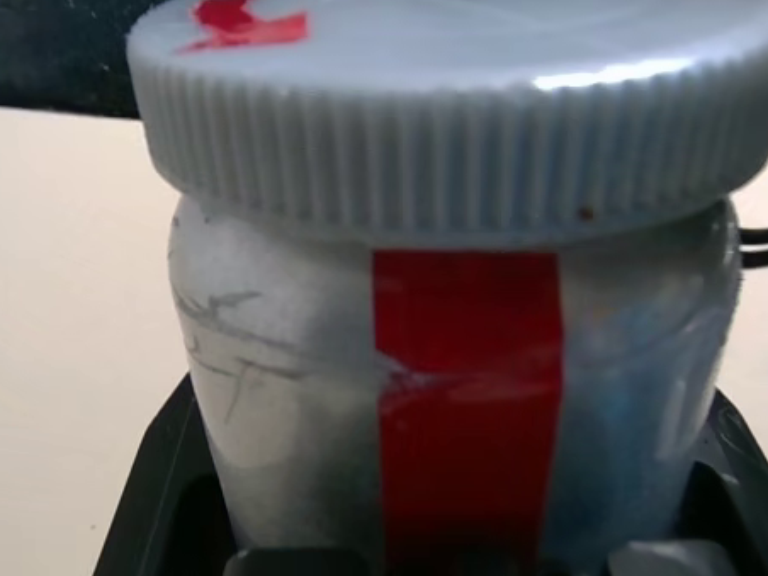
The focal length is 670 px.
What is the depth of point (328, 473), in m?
0.07
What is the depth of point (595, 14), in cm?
6.1
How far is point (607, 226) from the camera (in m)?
0.05
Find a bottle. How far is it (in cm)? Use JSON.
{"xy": [466, 401], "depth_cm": 6.0}
